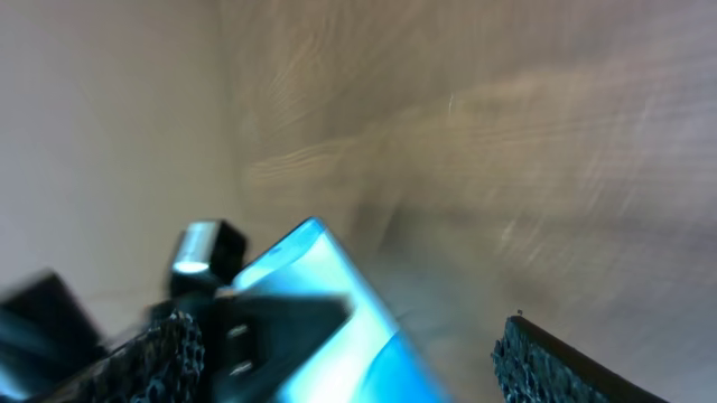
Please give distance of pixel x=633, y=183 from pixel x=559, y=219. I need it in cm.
3.9
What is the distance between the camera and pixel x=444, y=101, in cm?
24.2
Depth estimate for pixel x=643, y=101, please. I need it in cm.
14.5
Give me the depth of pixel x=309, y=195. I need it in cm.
48.2
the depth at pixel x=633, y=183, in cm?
15.3
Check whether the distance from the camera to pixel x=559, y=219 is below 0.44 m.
yes
